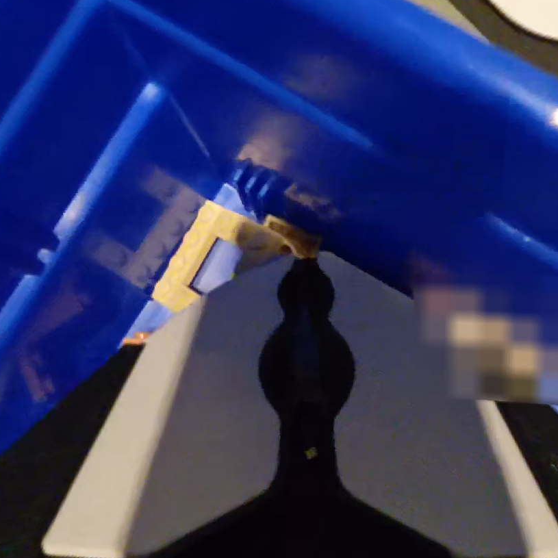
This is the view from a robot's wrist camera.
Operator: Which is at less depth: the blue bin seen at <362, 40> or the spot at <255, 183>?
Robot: The blue bin seen at <362, 40>.
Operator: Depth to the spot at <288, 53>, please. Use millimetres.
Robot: 73 mm.
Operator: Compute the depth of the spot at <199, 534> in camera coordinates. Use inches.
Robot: 2.6 in.
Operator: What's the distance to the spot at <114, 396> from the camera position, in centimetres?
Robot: 8.6 cm.
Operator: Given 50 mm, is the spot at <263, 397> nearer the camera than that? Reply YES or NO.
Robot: NO.
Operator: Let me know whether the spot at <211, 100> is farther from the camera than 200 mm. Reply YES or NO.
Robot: NO.
